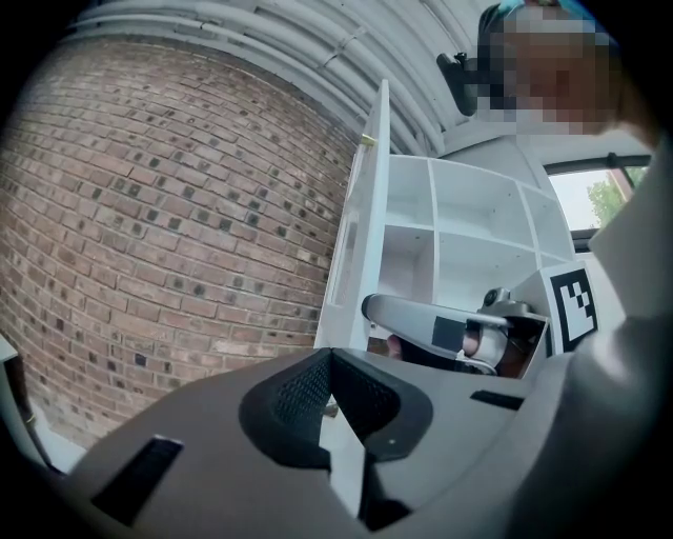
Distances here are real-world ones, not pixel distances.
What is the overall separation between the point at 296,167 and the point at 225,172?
0.314m

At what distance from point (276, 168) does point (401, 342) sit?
0.746 m

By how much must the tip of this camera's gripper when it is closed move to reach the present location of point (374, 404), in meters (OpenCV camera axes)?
(0.012, 0.014, -0.048)

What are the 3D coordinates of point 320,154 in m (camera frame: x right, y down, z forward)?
(-0.077, -0.614, 0.748)

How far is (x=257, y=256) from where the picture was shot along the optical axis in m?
0.545

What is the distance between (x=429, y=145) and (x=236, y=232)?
4.626 ft

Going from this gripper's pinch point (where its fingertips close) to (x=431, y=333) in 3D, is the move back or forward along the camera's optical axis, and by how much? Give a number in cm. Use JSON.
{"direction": "back", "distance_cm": 2.3}

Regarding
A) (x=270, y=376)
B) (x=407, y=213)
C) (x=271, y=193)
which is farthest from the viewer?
(x=407, y=213)

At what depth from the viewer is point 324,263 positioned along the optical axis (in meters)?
0.730

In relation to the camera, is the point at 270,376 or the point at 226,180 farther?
the point at 226,180

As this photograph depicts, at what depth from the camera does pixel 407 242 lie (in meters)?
0.516

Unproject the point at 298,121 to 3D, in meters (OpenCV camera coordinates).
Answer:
(-0.197, -0.793, 0.667)

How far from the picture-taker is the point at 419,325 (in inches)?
3.67

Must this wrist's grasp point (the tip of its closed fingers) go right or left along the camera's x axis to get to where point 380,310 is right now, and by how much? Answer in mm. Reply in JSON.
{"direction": "right", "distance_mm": 27}

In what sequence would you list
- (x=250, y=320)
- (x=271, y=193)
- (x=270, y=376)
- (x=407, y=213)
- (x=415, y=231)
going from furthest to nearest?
(x=407, y=213) → (x=271, y=193) → (x=250, y=320) → (x=415, y=231) → (x=270, y=376)

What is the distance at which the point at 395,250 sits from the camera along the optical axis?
58.7cm

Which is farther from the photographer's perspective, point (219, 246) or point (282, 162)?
point (282, 162)

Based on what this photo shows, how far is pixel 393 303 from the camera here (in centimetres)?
10.9

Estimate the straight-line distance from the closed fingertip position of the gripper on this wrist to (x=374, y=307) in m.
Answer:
0.034

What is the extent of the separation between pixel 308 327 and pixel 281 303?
0.553 ft

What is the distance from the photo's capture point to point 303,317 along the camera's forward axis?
0.647 meters

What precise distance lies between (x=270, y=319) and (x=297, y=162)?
70.5 cm

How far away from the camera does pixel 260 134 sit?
0.546 metres

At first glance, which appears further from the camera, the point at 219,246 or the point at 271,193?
the point at 271,193

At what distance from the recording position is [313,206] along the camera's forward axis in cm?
71.1

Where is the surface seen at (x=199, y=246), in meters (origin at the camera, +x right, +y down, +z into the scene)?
(-0.440, -0.068, 0.423)

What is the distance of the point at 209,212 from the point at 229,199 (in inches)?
3.35
